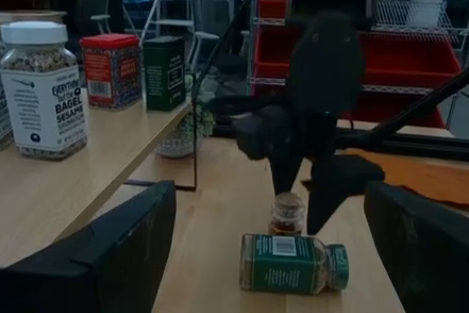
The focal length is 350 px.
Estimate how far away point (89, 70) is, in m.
0.391
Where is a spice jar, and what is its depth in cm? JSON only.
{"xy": [40, 76], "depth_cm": 25.6}
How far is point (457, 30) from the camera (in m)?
2.016
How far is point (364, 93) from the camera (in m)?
2.029
